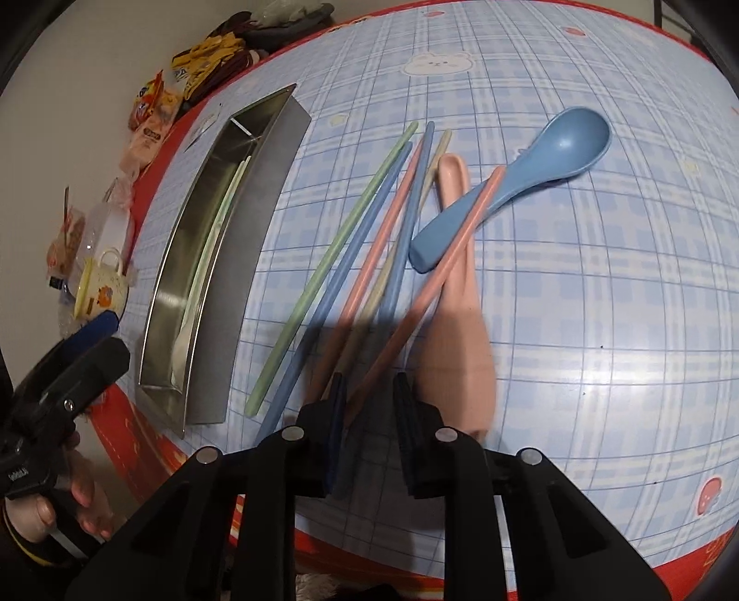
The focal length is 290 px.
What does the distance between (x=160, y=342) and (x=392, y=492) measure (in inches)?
8.47

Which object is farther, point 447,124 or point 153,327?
point 153,327

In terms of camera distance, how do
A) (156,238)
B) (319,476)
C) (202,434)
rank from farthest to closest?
(156,238) > (202,434) > (319,476)

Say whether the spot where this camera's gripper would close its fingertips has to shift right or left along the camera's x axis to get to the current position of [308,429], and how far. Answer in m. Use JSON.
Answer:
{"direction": "left", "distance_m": 0.020}

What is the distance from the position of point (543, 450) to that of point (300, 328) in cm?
14.5

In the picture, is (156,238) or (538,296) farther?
(156,238)

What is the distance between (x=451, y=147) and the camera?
5.97 inches

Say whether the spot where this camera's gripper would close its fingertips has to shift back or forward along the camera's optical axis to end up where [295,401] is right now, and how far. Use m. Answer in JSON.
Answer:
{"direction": "forward", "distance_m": 0.025}

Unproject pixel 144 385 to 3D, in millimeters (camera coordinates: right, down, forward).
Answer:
(-190, 67, 181)

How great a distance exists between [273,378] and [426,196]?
14.1 cm

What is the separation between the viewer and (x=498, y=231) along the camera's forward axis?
0.423 ft

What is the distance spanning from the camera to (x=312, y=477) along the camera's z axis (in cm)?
6.4

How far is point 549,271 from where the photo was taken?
11.4 cm

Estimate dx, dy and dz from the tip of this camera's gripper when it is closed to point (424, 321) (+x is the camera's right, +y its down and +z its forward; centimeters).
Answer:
(2.6, -3.0, 0.5)

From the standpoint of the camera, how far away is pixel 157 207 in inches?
13.94

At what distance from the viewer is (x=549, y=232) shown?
11.7cm

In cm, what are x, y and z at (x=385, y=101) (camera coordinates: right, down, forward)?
(1.4, -16.7, 18.7)

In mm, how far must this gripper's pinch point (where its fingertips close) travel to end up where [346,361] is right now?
22

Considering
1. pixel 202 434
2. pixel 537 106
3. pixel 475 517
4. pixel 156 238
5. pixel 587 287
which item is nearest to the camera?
pixel 475 517

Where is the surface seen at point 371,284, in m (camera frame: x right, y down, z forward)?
(0.002, -0.012, 0.152)

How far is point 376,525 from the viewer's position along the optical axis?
117 millimetres

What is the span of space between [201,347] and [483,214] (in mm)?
172

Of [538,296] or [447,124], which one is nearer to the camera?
[538,296]

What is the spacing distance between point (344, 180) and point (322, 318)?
95mm

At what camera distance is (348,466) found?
132 millimetres

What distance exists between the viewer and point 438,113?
0.534 ft

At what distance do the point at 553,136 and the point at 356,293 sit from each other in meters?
0.144
